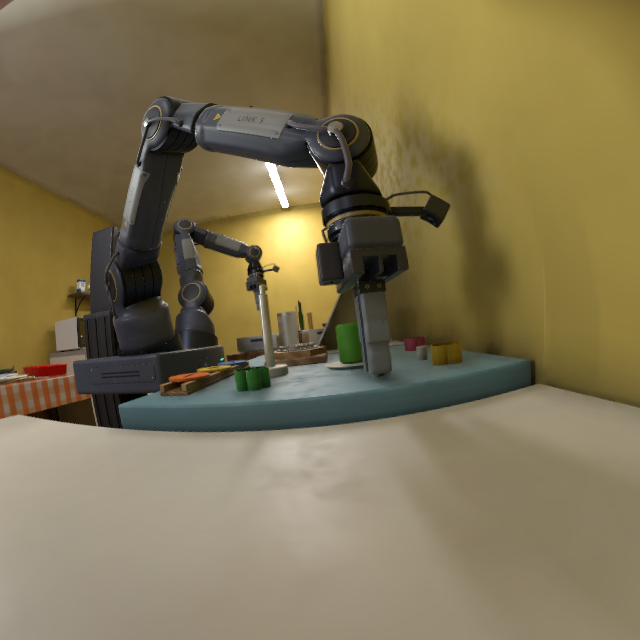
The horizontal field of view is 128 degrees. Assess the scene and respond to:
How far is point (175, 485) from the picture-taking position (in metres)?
0.11

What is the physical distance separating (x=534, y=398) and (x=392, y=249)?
0.16 metres

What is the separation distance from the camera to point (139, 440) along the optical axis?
17.7cm

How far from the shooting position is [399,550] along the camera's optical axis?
6.4 centimetres

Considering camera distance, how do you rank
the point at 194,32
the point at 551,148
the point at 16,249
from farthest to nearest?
the point at 16,249, the point at 194,32, the point at 551,148

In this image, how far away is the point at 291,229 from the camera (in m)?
3.47

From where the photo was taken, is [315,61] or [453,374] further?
[315,61]

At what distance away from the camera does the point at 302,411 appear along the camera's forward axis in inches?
8.34

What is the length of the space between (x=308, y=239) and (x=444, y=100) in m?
3.29

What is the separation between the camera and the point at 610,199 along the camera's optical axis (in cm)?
9.8

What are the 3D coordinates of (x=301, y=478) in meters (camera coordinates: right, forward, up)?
(-0.009, 0.122, -0.075)

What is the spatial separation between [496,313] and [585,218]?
0.16 m

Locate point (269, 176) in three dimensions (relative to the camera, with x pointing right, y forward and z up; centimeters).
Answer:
(-52.4, 268.0, 148.9)

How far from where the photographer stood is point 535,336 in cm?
20.4

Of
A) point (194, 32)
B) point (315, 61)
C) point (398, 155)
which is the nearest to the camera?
point (398, 155)

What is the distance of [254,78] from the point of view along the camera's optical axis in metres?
1.35

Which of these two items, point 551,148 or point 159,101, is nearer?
point 551,148

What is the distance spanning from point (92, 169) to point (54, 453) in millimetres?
2839

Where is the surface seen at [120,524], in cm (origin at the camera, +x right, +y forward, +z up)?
(-8.0, 7.4, -8.2)

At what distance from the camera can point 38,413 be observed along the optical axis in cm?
150.5

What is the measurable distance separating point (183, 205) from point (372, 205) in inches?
133.32

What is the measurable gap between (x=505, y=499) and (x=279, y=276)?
11.408 feet

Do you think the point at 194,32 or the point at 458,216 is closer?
the point at 458,216
